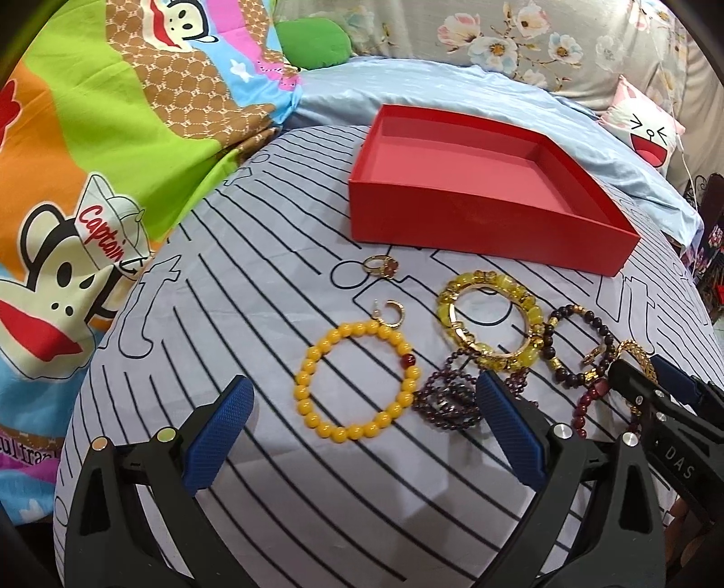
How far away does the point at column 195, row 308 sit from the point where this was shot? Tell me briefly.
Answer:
0.160 m or so.
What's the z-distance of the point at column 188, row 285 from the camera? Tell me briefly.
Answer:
0.173 m.
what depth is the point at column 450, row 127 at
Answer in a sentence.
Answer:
It's about 0.312 m away.
